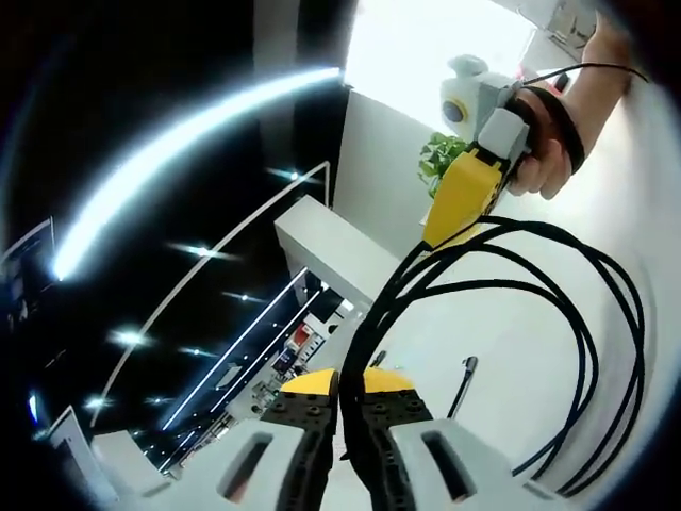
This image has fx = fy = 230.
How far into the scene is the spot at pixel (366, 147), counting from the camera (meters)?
2.935 m
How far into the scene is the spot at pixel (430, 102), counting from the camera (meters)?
1.886 m
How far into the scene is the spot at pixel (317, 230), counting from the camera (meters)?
3.125 m
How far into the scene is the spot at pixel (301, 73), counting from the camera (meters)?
1.837 m
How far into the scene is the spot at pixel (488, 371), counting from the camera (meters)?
0.170 m
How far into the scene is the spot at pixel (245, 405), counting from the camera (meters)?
4.381 m
